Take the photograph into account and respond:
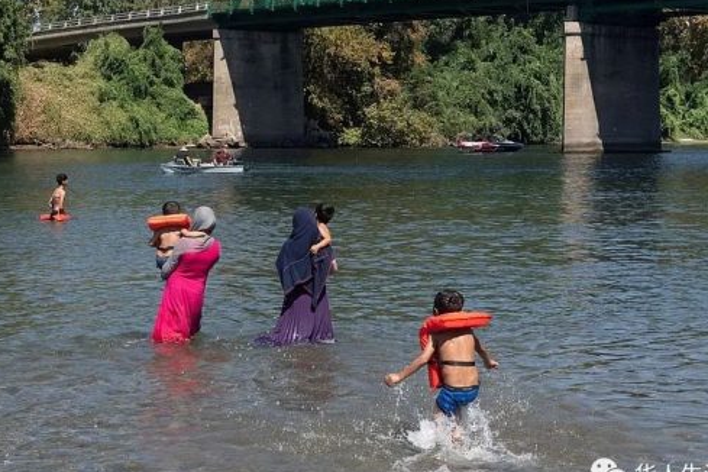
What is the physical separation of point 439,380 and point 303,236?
4.80 meters

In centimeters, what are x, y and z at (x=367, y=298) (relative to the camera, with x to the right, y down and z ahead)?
(23, 109, 2300)

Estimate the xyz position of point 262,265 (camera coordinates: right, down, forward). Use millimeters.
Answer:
(-1933, 629, 28008)

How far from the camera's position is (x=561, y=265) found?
28137 millimetres

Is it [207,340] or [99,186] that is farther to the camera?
[99,186]

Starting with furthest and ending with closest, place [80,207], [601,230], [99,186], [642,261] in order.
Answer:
[99,186] > [80,207] > [601,230] > [642,261]

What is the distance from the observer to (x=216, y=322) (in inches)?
801

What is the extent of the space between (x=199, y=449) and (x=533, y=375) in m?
5.19

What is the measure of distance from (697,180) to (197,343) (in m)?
47.2

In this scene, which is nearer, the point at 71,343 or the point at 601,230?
the point at 71,343

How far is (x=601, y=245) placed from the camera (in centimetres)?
3244

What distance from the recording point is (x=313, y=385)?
51.8 feet

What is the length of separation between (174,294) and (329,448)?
503 cm

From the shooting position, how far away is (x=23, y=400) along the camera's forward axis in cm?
1487

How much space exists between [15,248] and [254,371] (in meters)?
15.7

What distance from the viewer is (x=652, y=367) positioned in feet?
55.9

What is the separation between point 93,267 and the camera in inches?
1077

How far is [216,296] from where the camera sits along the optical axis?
76.1 feet

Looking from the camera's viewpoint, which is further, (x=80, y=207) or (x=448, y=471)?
(x=80, y=207)

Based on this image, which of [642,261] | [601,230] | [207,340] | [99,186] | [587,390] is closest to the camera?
[587,390]

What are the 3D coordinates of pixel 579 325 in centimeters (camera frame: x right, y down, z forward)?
(345, 136, 2036)

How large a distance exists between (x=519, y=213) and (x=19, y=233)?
1624 centimetres

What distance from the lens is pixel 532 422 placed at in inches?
560
